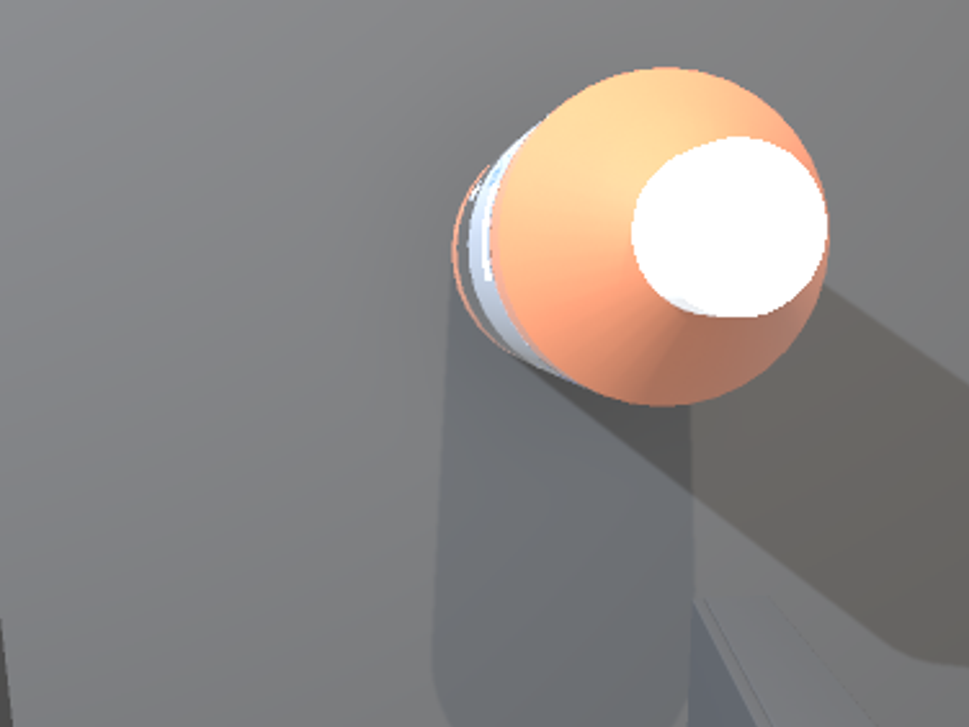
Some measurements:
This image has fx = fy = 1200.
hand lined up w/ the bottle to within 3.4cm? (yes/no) no
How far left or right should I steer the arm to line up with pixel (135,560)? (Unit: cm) left by 7.4
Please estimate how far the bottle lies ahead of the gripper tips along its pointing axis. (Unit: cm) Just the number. 10.8
